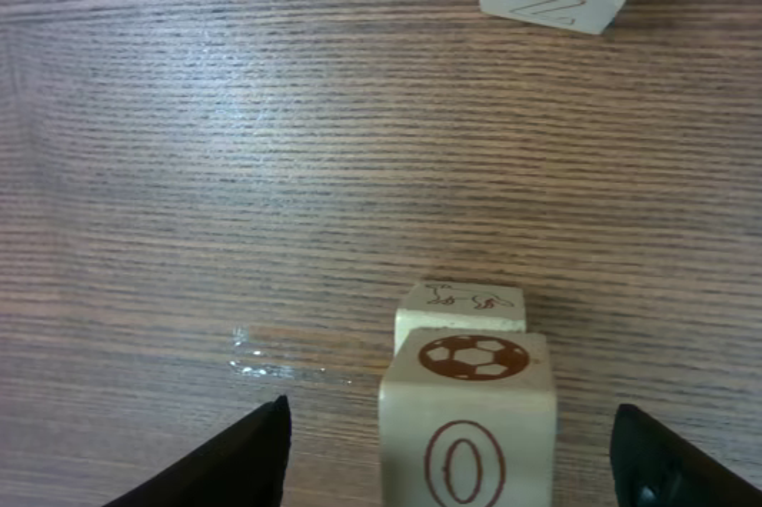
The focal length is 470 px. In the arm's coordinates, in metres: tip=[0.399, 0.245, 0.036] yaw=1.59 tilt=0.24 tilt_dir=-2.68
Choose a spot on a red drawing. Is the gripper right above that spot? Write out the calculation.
Red drawing: at (462, 433)
Where the gripper would land: (449, 425)
Gap right in the picture ≈ 0.003 m
Gap up in the picture ≈ 0.005 m
Picture right, in the arm's axes = (cos(yaw), sin(yaw)) = (cos(1.59), sin(1.59)) = (-0.019, 1.000)
Picture up, in the arm's axes = (-sin(yaw), cos(yaw)) = (-1.000, -0.019)
Move = gap right * picture right + gap up * picture up = 0.003 * (-0.019, 1.000) + 0.005 * (-1.000, -0.019) = (-0.005, 0.003) m
New position = tip + move = (0.399, 0.245) + (-0.005, 0.003) = (0.394, 0.248) m
Length of the move = sqrt((-0.005)^2 + 0.003^2) = 0.006 m
Lined up (within 0.02 m)? 0.006 < 0.02, so yes
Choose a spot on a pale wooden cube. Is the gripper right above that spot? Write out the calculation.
Pale wooden cube: at (469, 392)
Where the gripper would land: (449, 425)
Gap right in the picture ≈ 0.004 m
Gap up in the picture ≈ 0.012 m
Picture right, in the arm's axes = (cos(yaw), sin(yaw)) = (cos(1.59), sin(1.59)) = (-0.019, 1.000)
Picture up, in the arm's axes = (-sin(yaw), cos(yaw)) = (-1.000, -0.019)
Move = gap right * picture right + gap up * picture up = 0.004 * (-0.019, 1.000) + 0.012 * (-1.000, -0.019) = (-0.012, 0.004) m
New position = tip + move = (0.399, 0.245) + (-0.012, 0.004) = (0.387, 0.249) m
Length of the move = sqrt((-0.012)^2 + 0.004^2) = 0.013 m
Lined up (within 0.02 m)? 0.013 < 0.02, so yes
